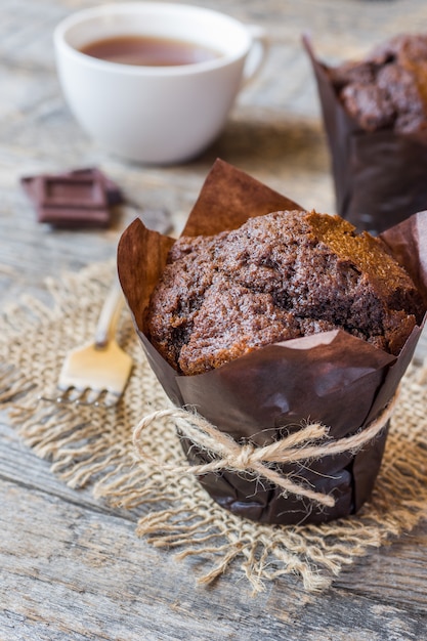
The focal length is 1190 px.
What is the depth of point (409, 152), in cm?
44.4
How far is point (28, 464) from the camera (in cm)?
36.9
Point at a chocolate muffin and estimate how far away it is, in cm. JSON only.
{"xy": [278, 291], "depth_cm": 33.1}
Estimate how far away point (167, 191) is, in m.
0.51
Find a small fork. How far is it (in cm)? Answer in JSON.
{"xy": [97, 362], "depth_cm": 39.8}
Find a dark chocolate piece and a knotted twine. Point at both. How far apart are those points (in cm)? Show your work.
Dark chocolate piece: at (73, 198), depth ≈ 48.8 cm
Knotted twine: at (262, 455), depth ≈ 32.1 cm
Gap in the image plane ≈ 11.2 cm
Depth gap = 48.8 − 32.1 = 16.7 cm
Straight-line distance = √(gap in the image plane² + depth gap²) = √(11.2² + 16.7²) = 20.1 cm
